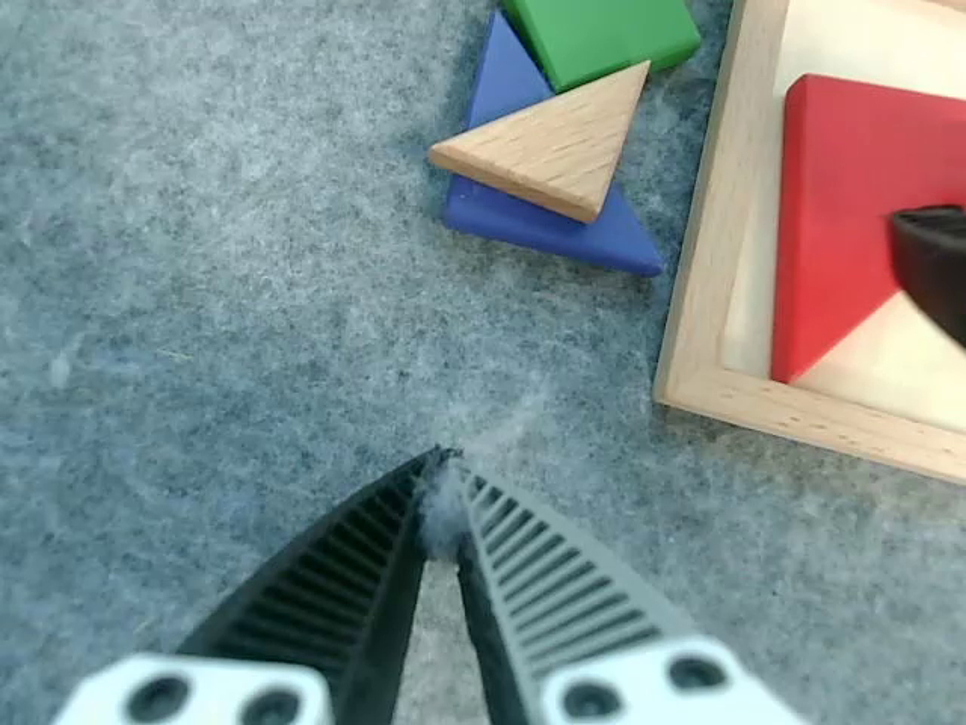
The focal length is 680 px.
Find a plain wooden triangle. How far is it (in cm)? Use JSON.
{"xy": [551, 144], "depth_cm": 13.2}
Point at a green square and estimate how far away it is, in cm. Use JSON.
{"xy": [602, 33], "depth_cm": 14.6}
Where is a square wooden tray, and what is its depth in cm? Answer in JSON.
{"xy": [708, 289], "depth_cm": 14.0}
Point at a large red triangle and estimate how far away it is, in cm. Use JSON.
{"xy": [846, 212], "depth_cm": 14.4}
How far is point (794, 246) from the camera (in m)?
0.143
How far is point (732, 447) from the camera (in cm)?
14.4
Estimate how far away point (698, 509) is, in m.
0.142
